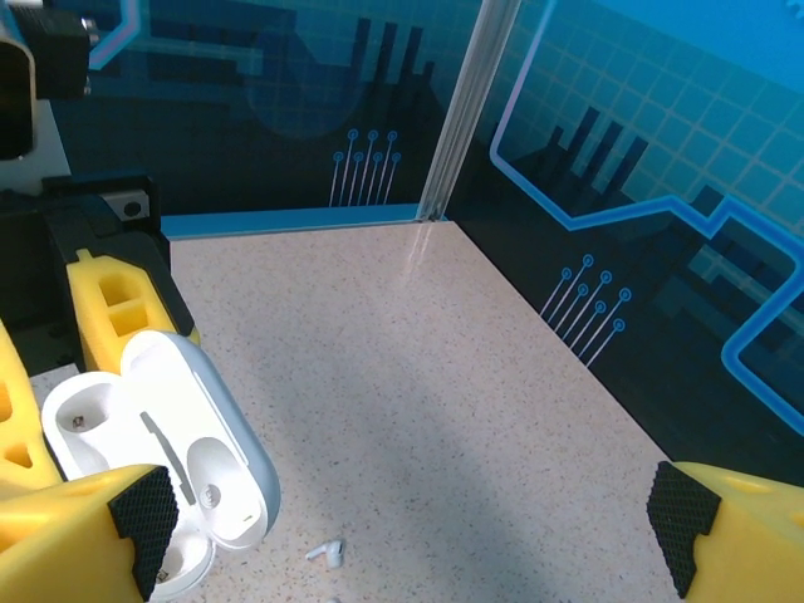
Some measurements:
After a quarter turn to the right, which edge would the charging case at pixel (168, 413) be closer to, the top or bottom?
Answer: top
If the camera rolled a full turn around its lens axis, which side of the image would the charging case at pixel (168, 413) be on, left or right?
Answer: left
